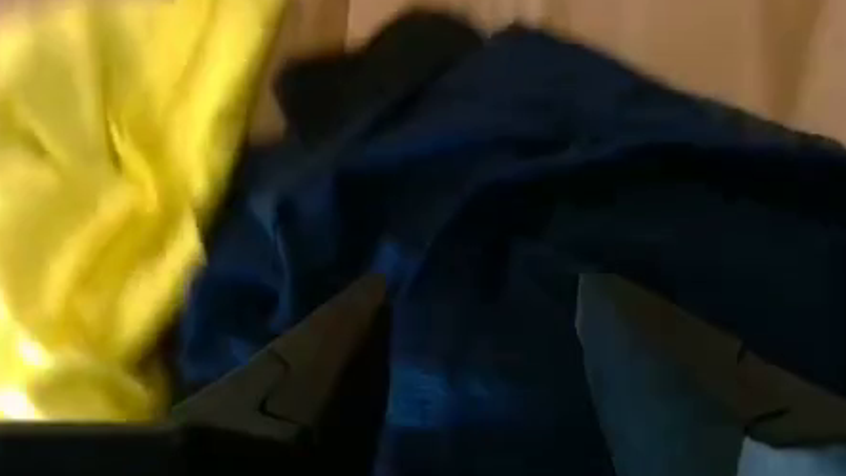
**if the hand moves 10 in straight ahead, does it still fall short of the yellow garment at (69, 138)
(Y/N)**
N

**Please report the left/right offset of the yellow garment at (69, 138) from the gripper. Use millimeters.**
left 167 mm

